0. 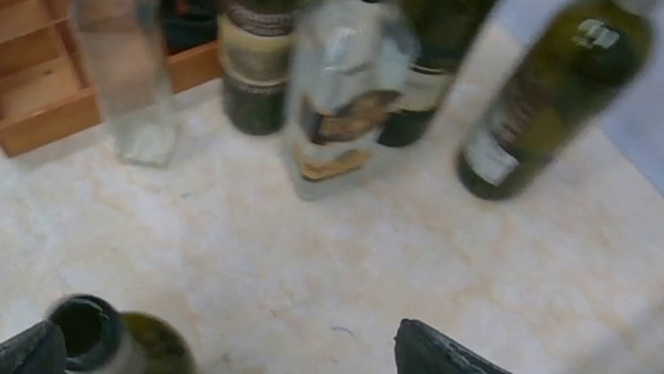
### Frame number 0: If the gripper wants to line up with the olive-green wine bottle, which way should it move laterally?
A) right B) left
A

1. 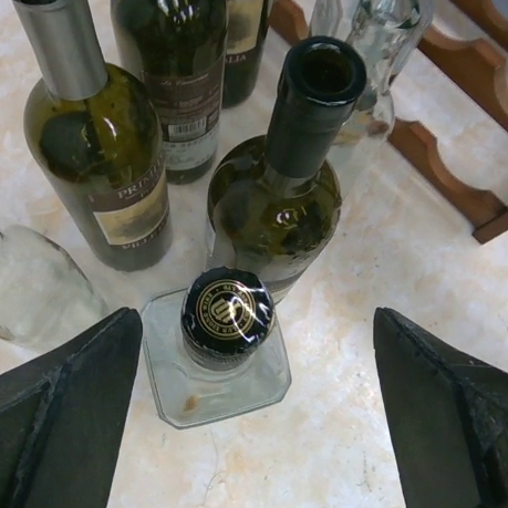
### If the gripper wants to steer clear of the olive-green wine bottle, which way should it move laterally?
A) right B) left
A

